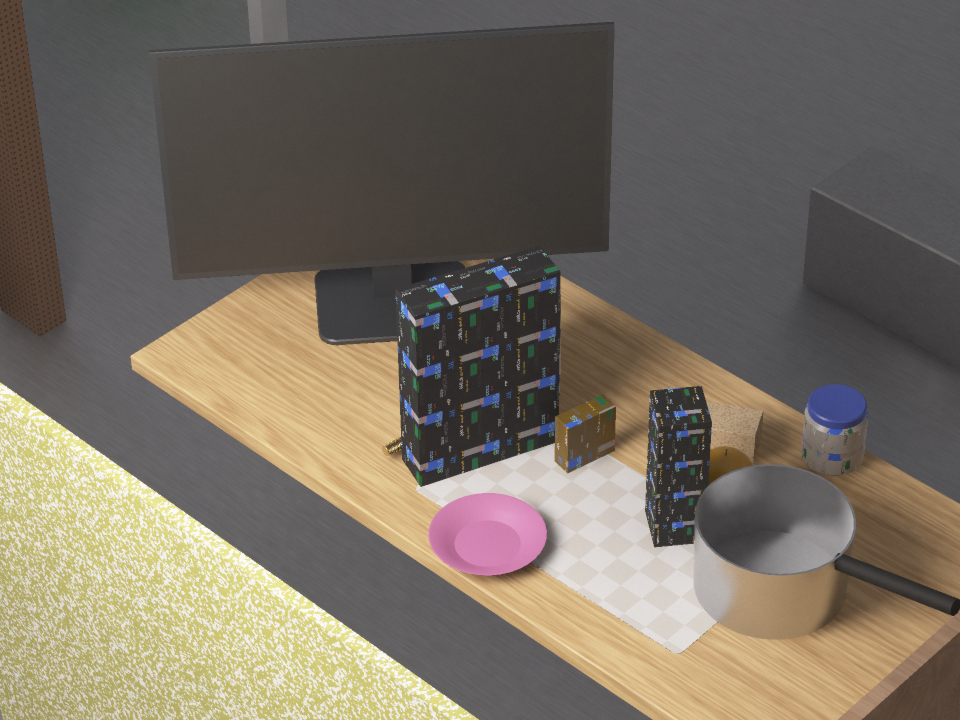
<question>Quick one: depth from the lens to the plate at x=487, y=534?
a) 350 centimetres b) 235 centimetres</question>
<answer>a)</answer>
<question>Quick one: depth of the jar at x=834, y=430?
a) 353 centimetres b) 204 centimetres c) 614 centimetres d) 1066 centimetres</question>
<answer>a)</answer>
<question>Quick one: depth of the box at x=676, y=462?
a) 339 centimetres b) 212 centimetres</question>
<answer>a)</answer>
